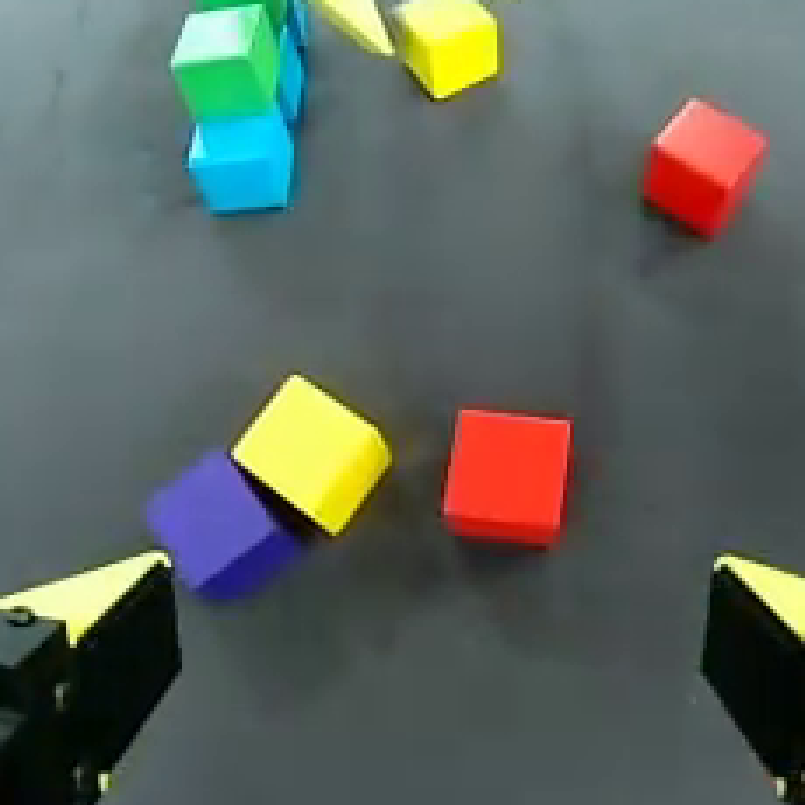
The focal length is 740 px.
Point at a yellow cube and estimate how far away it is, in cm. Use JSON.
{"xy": [316, 456], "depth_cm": 19.4}
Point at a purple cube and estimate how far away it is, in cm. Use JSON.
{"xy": [208, 512], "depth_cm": 18.9}
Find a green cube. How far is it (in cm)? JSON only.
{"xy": [232, 54], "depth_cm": 23.4}
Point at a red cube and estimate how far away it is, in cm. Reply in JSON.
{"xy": [705, 159], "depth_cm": 23.0}
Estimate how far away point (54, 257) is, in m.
0.28
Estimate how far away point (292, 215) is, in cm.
27.2
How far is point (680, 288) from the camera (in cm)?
24.1
